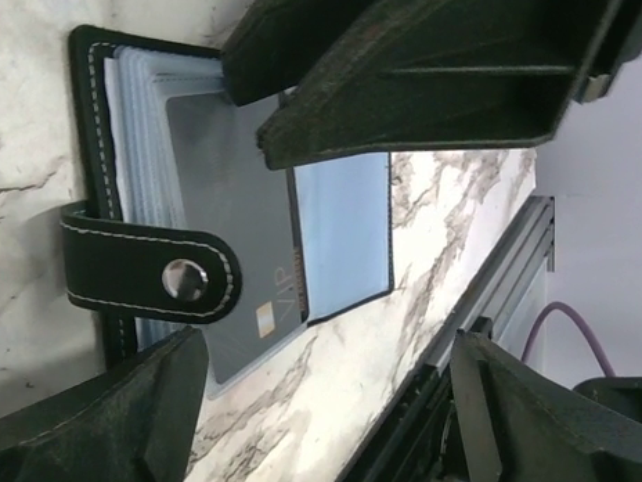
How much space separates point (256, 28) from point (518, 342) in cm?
47.3

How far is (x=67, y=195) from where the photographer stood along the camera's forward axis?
0.140 m

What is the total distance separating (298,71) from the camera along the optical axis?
16.6 centimetres

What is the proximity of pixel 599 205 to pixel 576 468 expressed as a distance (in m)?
0.549

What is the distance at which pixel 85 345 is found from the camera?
147mm

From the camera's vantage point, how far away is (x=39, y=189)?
5.29 inches

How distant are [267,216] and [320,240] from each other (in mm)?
39

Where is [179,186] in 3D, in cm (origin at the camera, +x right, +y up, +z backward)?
(-3.8, 1.4, -14.9)

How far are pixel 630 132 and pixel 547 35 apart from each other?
1.419 ft

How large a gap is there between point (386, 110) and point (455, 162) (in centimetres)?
22.8

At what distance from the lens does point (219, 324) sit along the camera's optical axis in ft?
0.543

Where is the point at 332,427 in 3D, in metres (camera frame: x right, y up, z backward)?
(0.006, -0.091, -0.259)

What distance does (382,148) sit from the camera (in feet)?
0.483

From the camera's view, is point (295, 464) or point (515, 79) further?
point (295, 464)

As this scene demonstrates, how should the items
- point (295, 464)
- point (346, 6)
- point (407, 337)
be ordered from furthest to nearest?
point (407, 337) > point (295, 464) > point (346, 6)

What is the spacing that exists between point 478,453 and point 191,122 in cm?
11.1

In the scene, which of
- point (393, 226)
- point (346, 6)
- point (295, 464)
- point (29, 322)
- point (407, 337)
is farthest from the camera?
point (407, 337)

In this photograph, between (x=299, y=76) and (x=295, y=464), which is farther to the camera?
(x=295, y=464)

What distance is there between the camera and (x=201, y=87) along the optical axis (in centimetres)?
15.4

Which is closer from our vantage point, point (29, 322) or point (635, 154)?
point (29, 322)

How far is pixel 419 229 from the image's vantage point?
31.8 cm

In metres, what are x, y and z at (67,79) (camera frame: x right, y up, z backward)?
(-0.062, 0.039, -0.138)

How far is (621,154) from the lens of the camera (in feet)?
1.680
